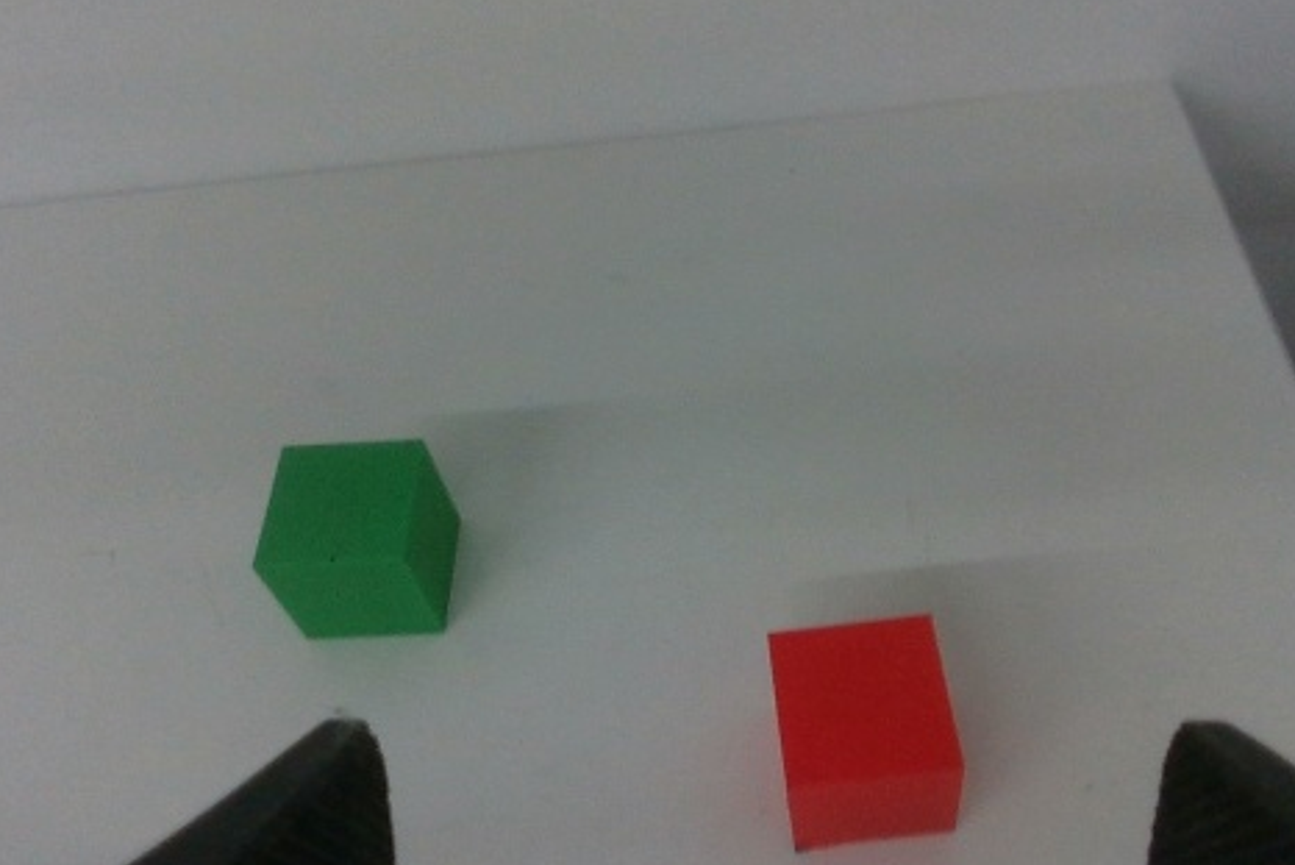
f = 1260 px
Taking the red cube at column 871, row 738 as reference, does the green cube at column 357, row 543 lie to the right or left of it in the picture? Left.
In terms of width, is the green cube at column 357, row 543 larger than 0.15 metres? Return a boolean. False
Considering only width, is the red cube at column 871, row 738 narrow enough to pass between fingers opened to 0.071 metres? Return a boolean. True
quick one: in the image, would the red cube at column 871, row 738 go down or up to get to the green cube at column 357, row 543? Up.
